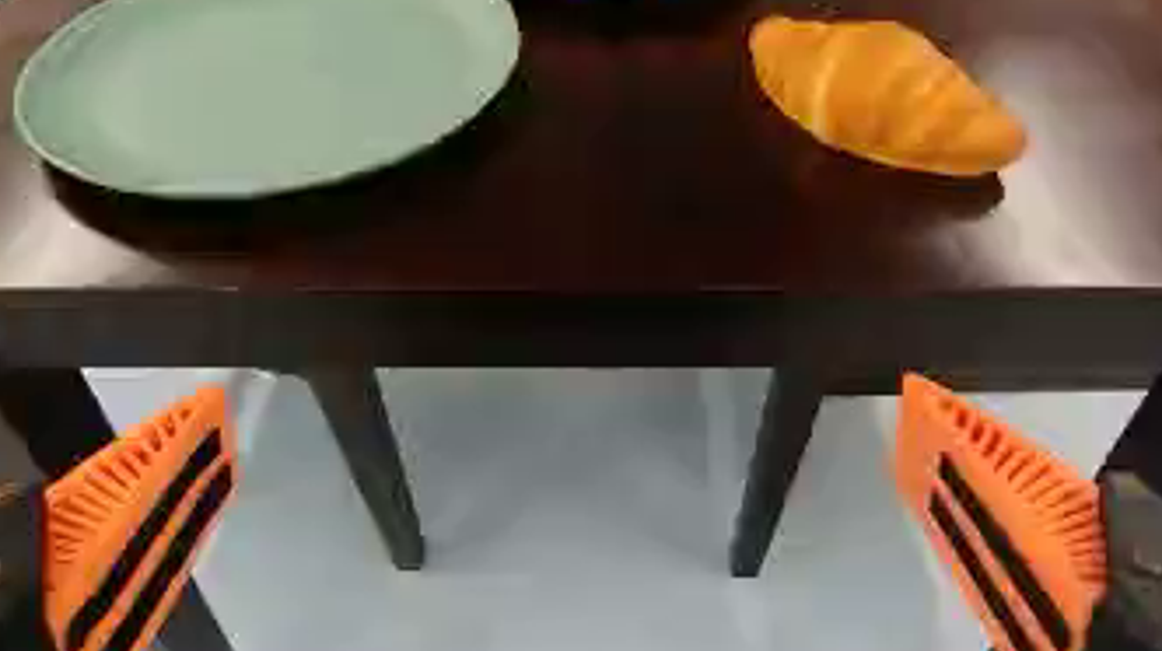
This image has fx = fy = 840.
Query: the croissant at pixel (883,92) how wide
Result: 2.6 in
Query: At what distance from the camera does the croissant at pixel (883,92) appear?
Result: 14.8 in
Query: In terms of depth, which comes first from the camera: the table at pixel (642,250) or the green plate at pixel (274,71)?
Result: the table
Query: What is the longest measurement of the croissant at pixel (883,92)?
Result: 5.0 in
